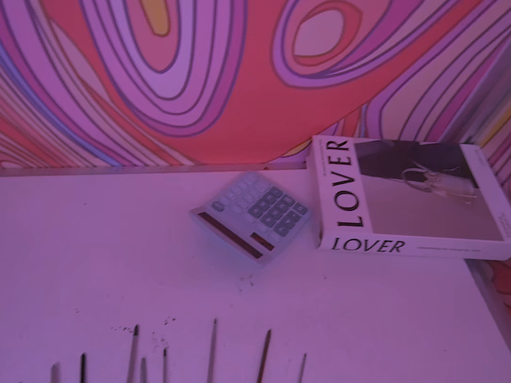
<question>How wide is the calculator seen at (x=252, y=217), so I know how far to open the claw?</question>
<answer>0.13 metres</answer>
